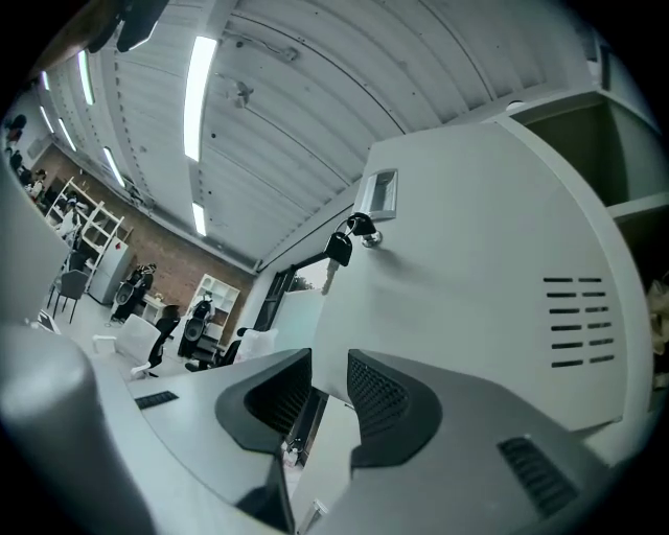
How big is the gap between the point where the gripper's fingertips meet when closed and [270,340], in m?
1.321

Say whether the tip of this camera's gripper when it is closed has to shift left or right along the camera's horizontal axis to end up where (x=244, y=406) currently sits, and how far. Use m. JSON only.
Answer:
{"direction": "left", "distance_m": 0.028}

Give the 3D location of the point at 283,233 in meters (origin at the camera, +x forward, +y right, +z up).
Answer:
(2.783, -0.842, 0.688)

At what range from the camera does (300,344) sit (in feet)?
5.542

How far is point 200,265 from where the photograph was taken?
3528 millimetres

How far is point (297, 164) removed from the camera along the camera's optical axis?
1.469 meters

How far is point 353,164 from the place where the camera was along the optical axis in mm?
1333

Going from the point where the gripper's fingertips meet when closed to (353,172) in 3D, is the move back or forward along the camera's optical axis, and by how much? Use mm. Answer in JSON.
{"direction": "forward", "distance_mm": 1309}

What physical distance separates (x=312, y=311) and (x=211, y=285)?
11.178 ft

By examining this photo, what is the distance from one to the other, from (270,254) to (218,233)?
1471 millimetres

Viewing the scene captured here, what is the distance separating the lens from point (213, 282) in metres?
3.661

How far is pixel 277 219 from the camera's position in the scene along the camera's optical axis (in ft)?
8.072

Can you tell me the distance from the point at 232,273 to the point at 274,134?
3.875 meters

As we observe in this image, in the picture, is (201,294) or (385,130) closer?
(385,130)

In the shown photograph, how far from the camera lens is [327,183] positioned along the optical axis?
161.0 centimetres

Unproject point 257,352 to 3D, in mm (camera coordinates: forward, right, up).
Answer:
(1102, -567, -640)

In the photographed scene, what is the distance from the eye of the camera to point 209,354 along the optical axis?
265.4 cm

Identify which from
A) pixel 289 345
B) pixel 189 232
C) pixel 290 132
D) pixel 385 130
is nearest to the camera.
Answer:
pixel 385 130

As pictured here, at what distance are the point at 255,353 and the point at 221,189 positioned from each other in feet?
7.957

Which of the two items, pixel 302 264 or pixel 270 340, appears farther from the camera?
pixel 302 264

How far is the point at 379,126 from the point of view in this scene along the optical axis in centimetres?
95.9

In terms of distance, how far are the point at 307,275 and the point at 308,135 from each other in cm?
193.2

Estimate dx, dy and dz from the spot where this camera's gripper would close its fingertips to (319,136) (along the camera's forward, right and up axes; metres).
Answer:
(1.045, -0.087, 1.251)

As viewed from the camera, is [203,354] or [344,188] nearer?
[344,188]

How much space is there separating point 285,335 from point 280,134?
2362 millimetres

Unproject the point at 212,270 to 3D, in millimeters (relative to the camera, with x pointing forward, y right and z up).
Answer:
(3723, -3175, 32)

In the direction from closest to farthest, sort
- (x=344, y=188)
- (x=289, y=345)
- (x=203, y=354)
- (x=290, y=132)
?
(x=290, y=132) → (x=344, y=188) → (x=289, y=345) → (x=203, y=354)
